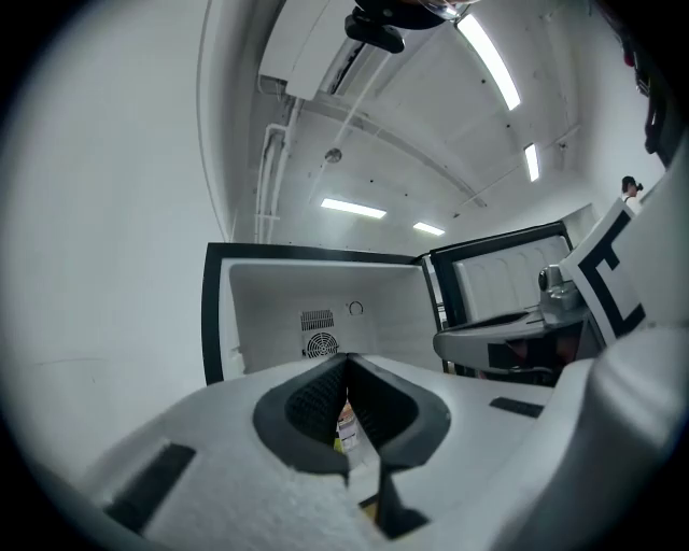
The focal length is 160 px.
Q: Give me the depth of the spot at (244, 155). Measure in metres.
A: 2.15
Q: Give me the depth of the spot at (325, 267). Measure in metres.
A: 0.26
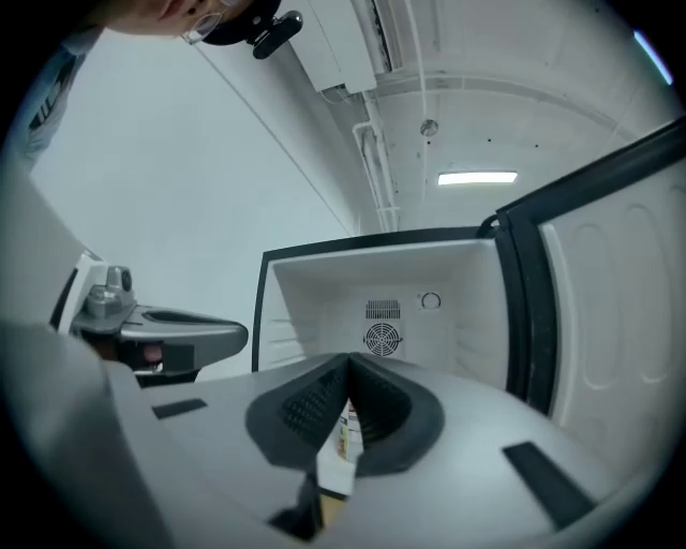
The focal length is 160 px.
Q: Give me the depth of the spot at (359, 143). Measure in metres.
A: 1.57
Q: Give me the depth of the spot at (426, 353). Measure in metres.
A: 0.34
